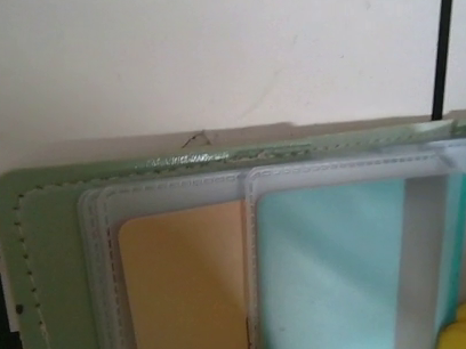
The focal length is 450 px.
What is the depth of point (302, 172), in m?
0.093
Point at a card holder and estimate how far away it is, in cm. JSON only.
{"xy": [42, 325], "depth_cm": 7.9}
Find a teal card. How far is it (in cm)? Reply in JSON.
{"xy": [329, 268], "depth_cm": 10.1}
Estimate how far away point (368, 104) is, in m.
0.102
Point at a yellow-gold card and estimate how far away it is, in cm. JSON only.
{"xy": [182, 302], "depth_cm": 8.8}
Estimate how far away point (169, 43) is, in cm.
8.0
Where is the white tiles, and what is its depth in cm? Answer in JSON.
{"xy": [205, 40], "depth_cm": 8.2}
